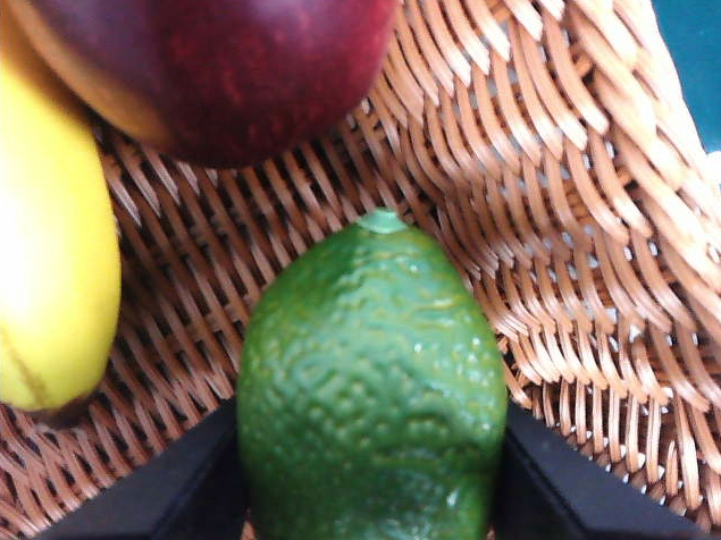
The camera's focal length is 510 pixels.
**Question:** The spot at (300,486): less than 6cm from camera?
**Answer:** Nope.

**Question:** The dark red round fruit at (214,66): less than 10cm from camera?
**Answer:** Yep.

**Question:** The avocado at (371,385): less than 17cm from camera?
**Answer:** Yep.

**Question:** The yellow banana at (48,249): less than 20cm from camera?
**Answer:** Yep.

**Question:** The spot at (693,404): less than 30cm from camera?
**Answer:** Yep.

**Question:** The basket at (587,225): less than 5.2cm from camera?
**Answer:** Nope.

